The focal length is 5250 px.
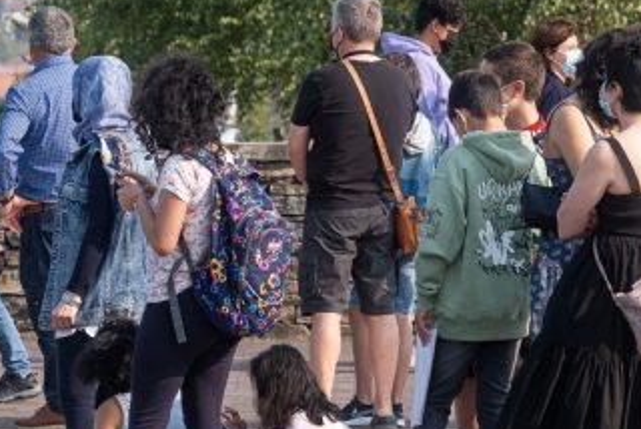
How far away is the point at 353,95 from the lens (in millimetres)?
22608

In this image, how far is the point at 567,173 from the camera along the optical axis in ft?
60.8

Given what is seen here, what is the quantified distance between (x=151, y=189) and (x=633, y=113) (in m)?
1.61

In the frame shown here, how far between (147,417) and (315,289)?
590 centimetres

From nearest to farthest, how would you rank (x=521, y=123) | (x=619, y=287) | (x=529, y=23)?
(x=619, y=287) → (x=521, y=123) → (x=529, y=23)

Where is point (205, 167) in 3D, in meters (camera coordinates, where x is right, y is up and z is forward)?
(-0.37, 0.15, 17.00)

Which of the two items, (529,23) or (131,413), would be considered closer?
(131,413)

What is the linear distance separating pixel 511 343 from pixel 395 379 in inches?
226

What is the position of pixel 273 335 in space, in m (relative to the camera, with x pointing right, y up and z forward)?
(-0.29, -0.76, 32.82)

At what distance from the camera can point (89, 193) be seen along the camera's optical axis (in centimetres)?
1932

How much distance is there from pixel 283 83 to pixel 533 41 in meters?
50.8

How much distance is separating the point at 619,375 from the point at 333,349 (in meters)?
6.04

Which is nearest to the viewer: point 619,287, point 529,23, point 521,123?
point 619,287

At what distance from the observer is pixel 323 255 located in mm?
22878

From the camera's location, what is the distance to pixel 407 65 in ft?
77.7

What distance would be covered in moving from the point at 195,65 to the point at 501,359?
2.03 meters

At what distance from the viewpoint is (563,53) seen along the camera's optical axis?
78.7 feet

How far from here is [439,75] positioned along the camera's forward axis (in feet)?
81.1

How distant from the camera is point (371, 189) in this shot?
75.1 feet

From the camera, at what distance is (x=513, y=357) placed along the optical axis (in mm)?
18746

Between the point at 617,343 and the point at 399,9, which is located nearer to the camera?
the point at 617,343

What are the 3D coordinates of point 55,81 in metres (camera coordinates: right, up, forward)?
(-1.24, 0.62, 24.53)

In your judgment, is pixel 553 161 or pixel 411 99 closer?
pixel 553 161
